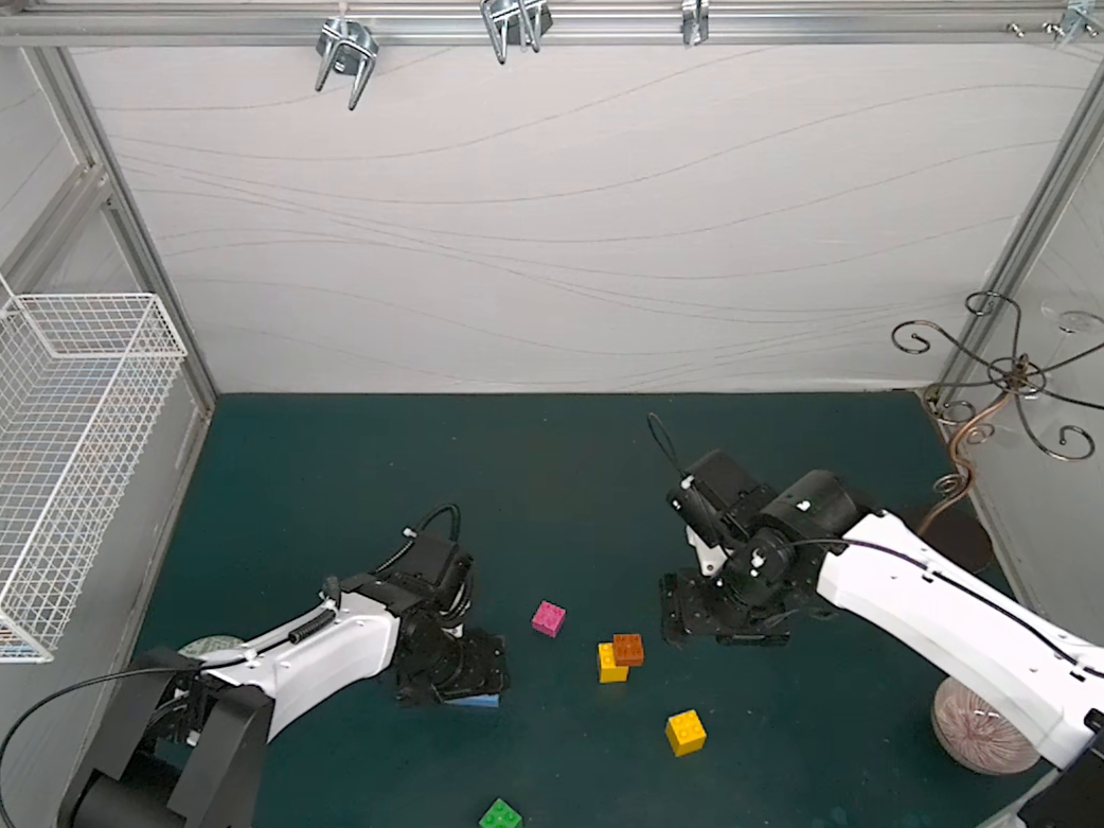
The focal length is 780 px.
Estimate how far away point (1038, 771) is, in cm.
80.9
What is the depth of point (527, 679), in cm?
92.6
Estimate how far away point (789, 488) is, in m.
0.589
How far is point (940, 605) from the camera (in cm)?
49.7
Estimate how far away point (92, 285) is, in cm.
96.8
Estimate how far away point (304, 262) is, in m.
1.068
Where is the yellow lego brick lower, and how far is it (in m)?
(686, 732), 0.856 m
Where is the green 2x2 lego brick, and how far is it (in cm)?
(500, 823), 79.3 cm
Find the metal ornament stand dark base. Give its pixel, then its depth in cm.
(992, 322), 114.0 cm
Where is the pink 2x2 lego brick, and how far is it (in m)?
(549, 618), 0.962 m
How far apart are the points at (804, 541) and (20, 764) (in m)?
0.833
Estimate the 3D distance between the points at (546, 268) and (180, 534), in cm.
63.0
